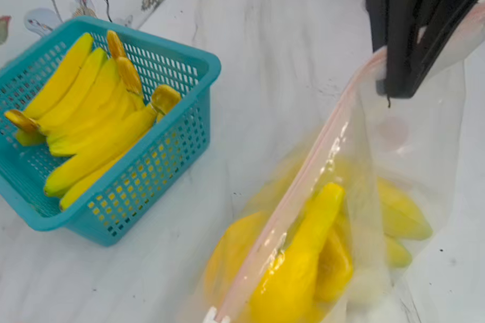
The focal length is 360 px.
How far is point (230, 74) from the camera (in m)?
0.564
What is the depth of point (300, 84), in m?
0.505
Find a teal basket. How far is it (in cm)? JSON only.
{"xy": [107, 210], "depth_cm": 37.7}
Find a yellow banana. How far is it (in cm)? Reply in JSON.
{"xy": [93, 157], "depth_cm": 41.8}
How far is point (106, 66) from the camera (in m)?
0.537
